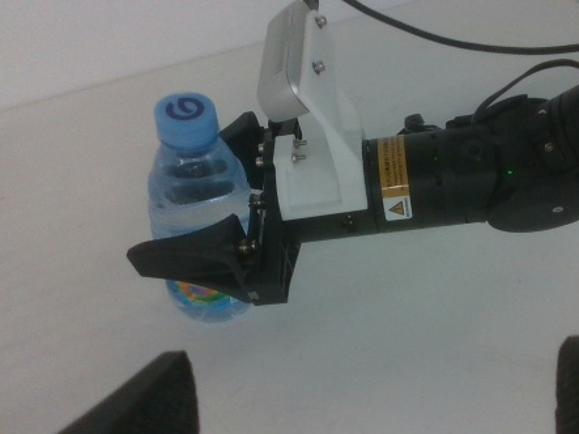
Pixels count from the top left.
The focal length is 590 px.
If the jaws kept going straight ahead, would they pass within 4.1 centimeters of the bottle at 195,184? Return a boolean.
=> false
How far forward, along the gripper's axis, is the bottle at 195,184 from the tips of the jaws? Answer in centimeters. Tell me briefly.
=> Around 20.9 centimeters to go.
